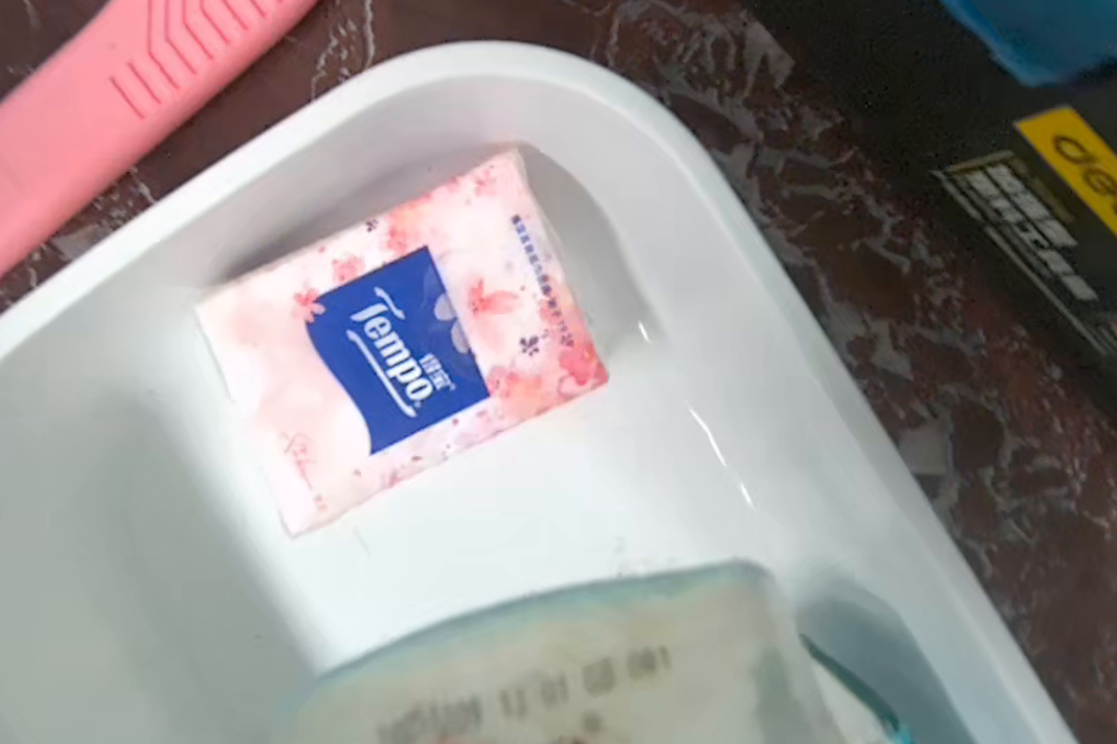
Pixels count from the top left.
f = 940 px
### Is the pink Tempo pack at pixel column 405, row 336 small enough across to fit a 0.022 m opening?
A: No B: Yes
A

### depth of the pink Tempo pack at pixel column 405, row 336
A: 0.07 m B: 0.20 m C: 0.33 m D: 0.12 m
B

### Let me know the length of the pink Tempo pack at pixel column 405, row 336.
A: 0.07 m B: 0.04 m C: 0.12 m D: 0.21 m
A

